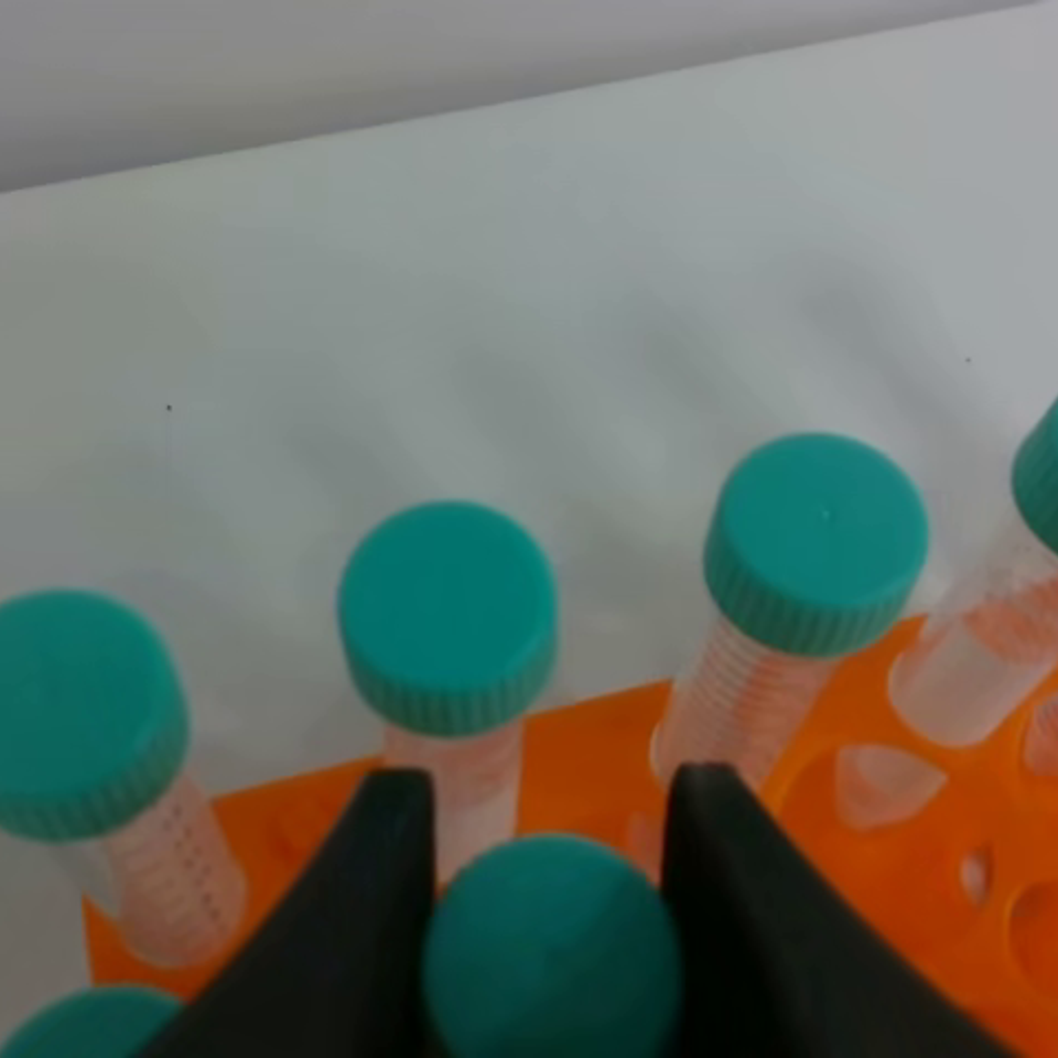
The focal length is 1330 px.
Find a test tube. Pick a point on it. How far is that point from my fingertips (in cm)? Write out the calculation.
Where the fingertips would meet: pixel (550, 862), depth ≈ 12.4 cm
Test tube: pixel (549, 957), depth ≈ 9.9 cm
Forward = object depth − fingertip depth = 9.9 − 12.4 = -2.5 cm
Right of the fingertips ≈ -0.1 cm
Down from the fingertips ≈ 0.1 cm
Straight-line distance = √(forward² + right² + down²) = √((-2.5)² + (-0.1)² + 0.1²) = 2.5 cm
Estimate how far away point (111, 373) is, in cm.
27.3
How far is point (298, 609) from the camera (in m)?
0.248
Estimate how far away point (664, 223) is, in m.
0.304
